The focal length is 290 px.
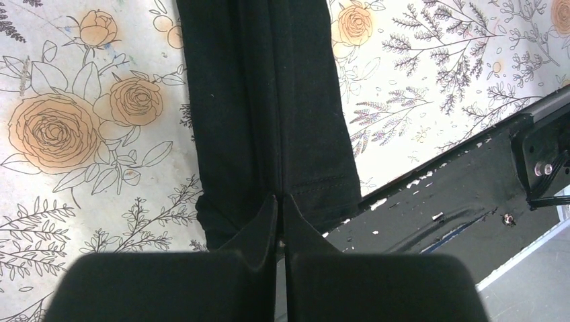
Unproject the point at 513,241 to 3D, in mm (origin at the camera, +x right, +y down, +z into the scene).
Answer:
(210, 71, 264)

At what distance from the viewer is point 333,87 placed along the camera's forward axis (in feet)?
0.624

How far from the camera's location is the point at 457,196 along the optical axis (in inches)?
9.43

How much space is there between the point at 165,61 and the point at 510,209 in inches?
11.95

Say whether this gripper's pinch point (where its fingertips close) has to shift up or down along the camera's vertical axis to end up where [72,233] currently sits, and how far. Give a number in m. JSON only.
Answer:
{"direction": "down", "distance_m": 0.018}

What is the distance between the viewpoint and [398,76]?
0.209 m

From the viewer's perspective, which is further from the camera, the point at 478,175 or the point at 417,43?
the point at 478,175

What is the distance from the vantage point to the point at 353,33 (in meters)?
0.194

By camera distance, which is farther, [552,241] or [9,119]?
[552,241]

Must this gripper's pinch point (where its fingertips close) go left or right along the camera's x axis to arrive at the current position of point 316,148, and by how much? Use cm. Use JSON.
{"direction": "right", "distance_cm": 2.2}

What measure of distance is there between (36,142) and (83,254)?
2.49 inches

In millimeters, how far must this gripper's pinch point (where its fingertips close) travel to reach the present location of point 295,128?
51

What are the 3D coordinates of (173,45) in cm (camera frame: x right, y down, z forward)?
(-6.3, -6.6, 15.9)

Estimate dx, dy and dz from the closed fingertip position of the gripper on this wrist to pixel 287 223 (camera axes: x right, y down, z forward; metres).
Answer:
(0.002, 0.002, -0.046)

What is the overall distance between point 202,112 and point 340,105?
0.090 meters

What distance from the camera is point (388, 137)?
0.696 ft

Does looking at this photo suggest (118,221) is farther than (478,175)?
No

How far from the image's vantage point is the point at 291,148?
0.581 ft

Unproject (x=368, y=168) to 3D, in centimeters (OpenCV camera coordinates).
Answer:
(5.9, 0.3, 20.9)

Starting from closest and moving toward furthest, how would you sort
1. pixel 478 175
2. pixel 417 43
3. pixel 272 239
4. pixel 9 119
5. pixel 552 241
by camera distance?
pixel 272 239
pixel 9 119
pixel 417 43
pixel 478 175
pixel 552 241

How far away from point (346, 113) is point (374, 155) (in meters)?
0.038

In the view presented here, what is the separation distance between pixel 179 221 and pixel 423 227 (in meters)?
0.184

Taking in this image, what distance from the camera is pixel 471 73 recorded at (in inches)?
9.12

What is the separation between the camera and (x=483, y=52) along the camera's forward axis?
0.234 metres

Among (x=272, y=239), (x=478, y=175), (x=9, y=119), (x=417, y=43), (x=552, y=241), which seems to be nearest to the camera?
(x=272, y=239)

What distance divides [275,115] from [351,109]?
0.215 ft

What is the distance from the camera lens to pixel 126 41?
15.2 centimetres
